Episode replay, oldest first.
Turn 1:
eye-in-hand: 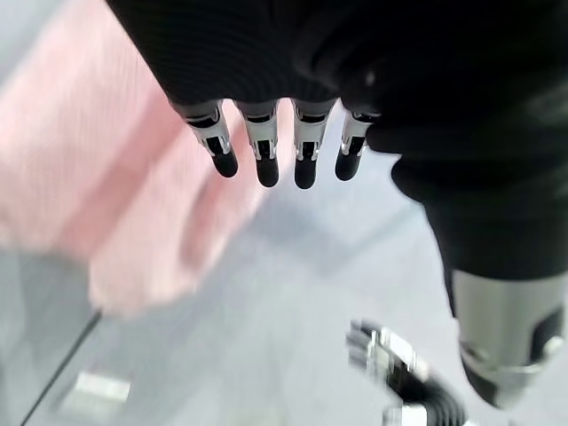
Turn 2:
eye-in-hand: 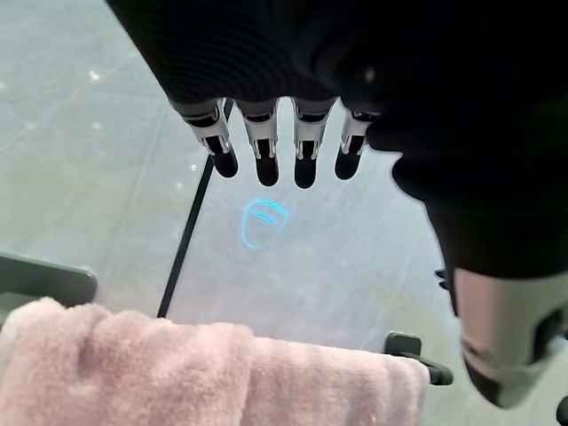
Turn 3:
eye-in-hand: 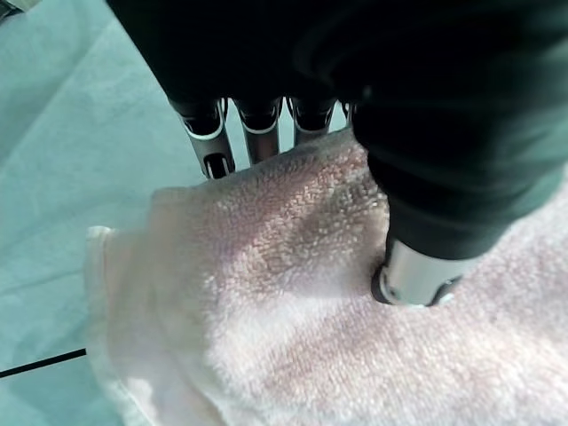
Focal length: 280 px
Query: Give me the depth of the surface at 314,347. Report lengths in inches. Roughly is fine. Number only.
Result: 5
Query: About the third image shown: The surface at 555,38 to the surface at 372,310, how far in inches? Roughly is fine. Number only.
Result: 5
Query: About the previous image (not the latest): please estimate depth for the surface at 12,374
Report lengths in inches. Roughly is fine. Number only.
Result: 4
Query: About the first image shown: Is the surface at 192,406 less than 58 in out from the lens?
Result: yep
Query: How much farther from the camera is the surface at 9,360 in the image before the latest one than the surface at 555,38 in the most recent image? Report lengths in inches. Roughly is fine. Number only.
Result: 3
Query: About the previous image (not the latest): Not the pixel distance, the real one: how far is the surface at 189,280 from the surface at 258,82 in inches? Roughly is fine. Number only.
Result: 8
